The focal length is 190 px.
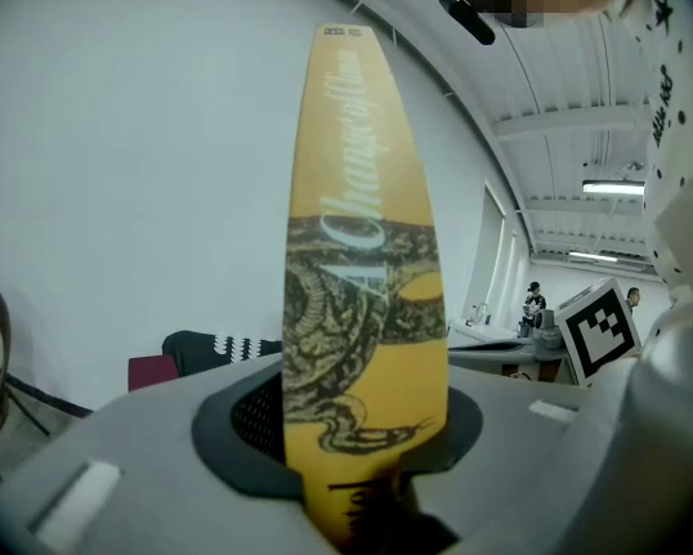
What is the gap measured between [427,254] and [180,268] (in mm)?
755

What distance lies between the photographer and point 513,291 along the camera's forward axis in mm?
3314

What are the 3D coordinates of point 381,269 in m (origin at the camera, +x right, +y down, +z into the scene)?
(0.012, -0.003, 0.067)

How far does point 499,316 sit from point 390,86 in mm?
4231

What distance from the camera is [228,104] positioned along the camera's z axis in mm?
488

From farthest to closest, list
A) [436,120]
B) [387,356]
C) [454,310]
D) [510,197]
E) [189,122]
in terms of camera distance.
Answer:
[510,197], [454,310], [436,120], [189,122], [387,356]

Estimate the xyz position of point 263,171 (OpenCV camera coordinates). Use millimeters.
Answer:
(-312, -395, 630)

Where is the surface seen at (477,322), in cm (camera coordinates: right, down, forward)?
(134.7, 48.4, 180.9)

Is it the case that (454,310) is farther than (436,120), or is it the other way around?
(454,310)

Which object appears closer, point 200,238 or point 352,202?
point 352,202

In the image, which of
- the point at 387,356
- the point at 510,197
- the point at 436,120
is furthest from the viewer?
the point at 510,197

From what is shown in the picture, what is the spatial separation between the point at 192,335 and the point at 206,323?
0.222ft

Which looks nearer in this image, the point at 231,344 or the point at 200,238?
the point at 200,238

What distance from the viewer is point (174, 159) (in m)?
0.443

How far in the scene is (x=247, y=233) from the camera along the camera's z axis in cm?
64.9

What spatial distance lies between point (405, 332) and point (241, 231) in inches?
28.34

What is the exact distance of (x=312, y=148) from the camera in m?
0.072

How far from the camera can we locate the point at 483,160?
1.667m

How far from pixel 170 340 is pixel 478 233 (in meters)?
2.401

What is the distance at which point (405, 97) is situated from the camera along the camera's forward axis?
92.5cm

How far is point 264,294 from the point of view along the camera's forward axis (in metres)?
0.728

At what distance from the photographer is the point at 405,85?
0.907 metres
